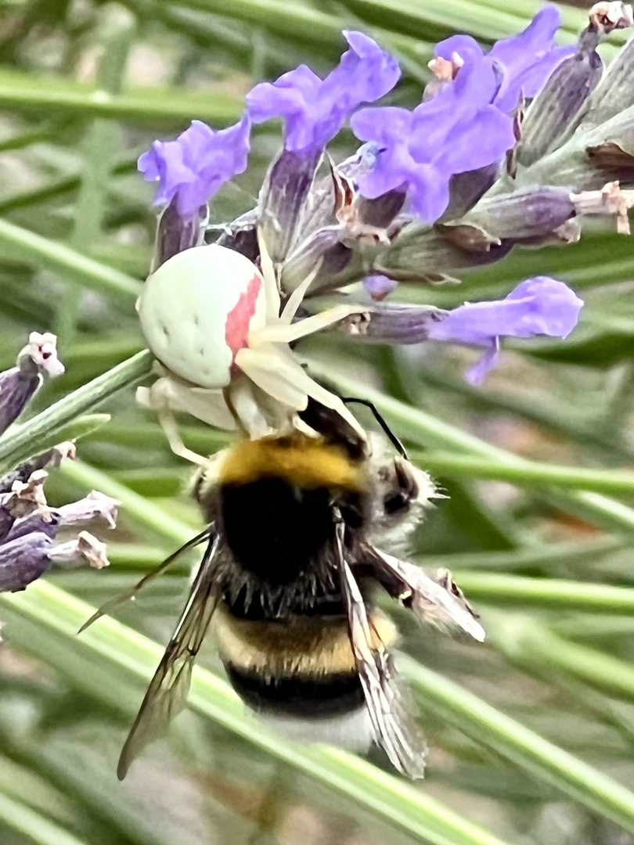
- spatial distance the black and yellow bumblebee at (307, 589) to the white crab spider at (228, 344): 0.7 inches
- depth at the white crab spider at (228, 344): 1.9 inches
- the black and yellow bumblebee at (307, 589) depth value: 2.4 inches
